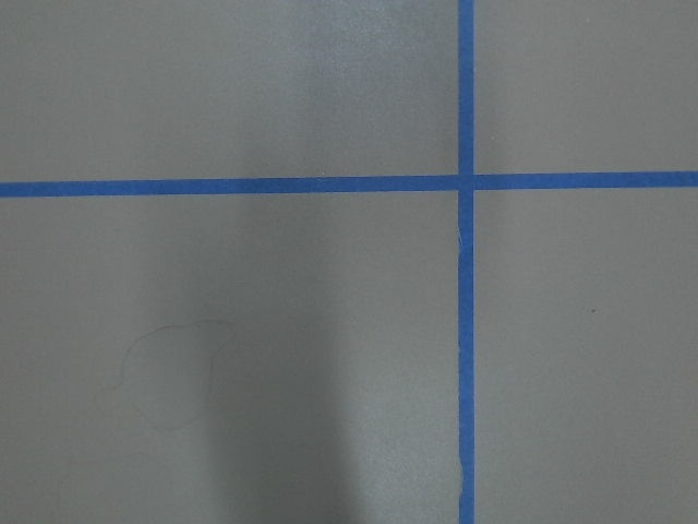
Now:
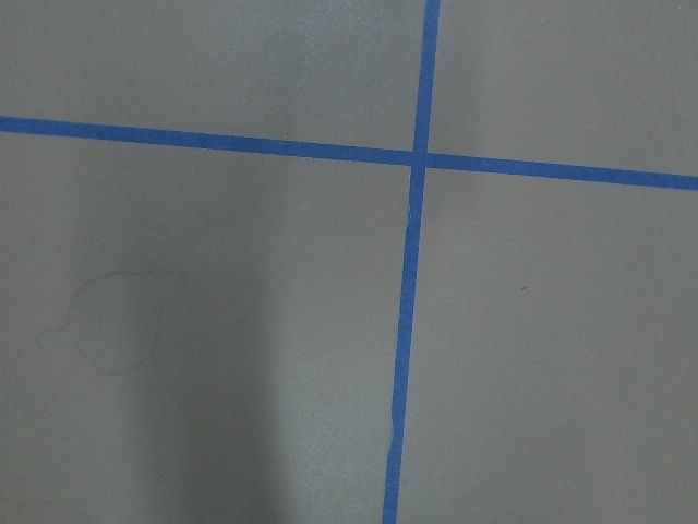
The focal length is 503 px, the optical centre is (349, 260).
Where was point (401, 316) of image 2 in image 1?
[461, 350]
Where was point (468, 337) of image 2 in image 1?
[536, 368]
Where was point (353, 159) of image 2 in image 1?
[396, 190]
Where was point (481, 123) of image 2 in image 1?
[530, 138]
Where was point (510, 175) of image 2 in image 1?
[567, 189]
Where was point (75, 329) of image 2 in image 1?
[130, 386]
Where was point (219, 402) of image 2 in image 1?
[278, 452]
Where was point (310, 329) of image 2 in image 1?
[365, 370]
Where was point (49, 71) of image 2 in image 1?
[86, 132]
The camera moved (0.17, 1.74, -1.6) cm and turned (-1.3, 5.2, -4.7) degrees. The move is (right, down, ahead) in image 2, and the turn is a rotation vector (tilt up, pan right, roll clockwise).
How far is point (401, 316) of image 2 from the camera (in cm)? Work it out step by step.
Same point in image 1: (461, 350)
Lens distortion: small
With the camera's turn undone = (461, 350) rotated by (1.3, -5.2, 4.7) degrees = (407, 344)
Disparity in y = 344 - 316 = 28 px
Pixels from centre = 344 - 260 = 84 px
Depth = (focal length * move down - pixels from centre * move ahead) / disparity = (503 * 1.74 - 84 * (-1.6)) / 28 = (875.22 - (-134.4)) / 28 = 1009.62 / 28 = 36.1 cm
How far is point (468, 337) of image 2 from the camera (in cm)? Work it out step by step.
Same point in image 1: (536, 368)
Lens distortion: small
With the camera's turn undone = (536, 368) rotated by (1.3, -5.2, 4.7) degrees = (476, 366)
Disparity in y = 366 - 337 = 29 px
Pixels from centre = 366 - 260 = 106 px
Depth = (focal length * move down - pixels from centre * move ahead) / disparity = (503 * 1.74 - 106 * (-1.6)) / 29 = (875.22 - (-169.6)) / 29 = 1044.82 / 29 = 36.0 cm
